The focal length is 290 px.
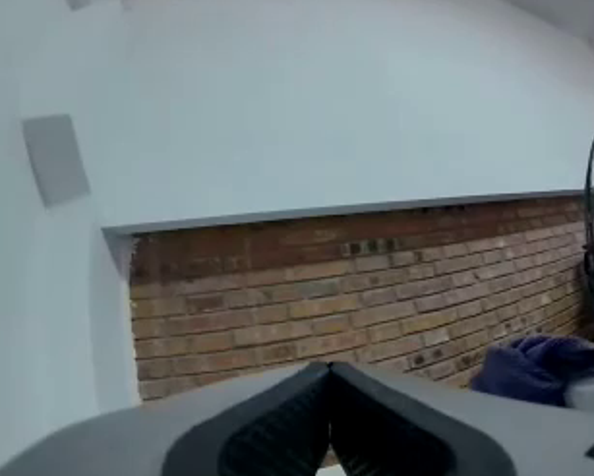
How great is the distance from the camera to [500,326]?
38.23 inches

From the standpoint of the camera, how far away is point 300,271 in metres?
0.938

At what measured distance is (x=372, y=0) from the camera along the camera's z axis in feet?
3.862

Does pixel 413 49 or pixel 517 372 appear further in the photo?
pixel 413 49

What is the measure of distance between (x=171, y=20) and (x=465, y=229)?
1.447 meters

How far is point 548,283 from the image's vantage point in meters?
1.061

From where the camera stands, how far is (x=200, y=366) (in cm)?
81.9

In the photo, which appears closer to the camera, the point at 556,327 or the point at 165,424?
the point at 165,424

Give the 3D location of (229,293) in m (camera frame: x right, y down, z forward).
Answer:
(-0.210, 0.170, 0.891)

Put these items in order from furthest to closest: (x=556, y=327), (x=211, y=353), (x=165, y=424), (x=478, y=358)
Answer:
(x=556, y=327), (x=478, y=358), (x=211, y=353), (x=165, y=424)

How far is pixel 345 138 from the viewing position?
2.974 ft

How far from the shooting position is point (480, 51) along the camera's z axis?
1226 millimetres

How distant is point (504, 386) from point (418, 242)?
3.097 ft

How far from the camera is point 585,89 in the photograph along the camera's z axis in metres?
1.427

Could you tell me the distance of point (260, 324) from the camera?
34.56 inches

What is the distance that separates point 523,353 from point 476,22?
2068 millimetres

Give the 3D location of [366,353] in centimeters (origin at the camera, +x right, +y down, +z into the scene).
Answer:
(21.9, 37.5, 89.1)

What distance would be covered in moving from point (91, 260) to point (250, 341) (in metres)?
0.494

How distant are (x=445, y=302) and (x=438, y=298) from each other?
0.120 feet

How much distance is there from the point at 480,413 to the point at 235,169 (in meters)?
0.832

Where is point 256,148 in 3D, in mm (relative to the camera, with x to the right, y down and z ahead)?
(-125, -269, 850)

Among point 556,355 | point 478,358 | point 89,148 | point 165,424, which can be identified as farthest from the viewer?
point 478,358

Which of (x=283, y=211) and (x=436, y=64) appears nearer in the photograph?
(x=283, y=211)
